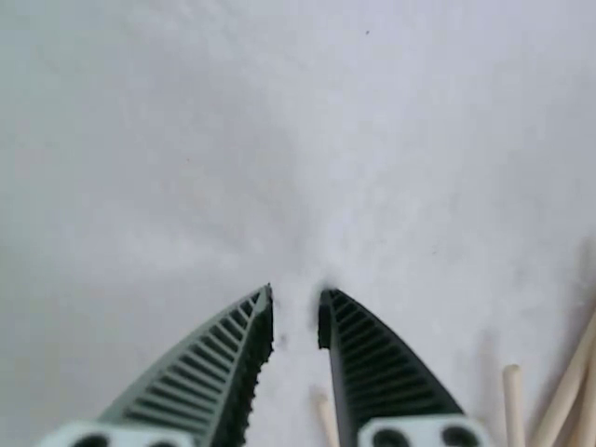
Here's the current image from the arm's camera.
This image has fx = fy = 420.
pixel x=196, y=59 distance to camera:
133mm.
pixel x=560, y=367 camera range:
149mm.
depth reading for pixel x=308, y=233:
142mm.
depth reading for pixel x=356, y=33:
131mm.
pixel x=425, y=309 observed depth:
146mm.
